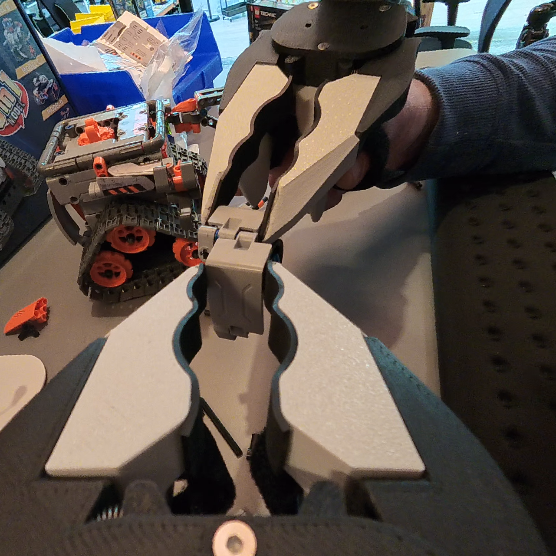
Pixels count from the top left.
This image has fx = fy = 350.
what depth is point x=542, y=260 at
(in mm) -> About 271 mm.
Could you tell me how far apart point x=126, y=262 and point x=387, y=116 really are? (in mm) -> I'd say 226 mm.
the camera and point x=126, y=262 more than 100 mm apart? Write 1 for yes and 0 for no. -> 1
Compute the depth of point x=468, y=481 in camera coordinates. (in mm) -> About 63 mm.
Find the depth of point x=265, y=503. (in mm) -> Roughly 190 mm.
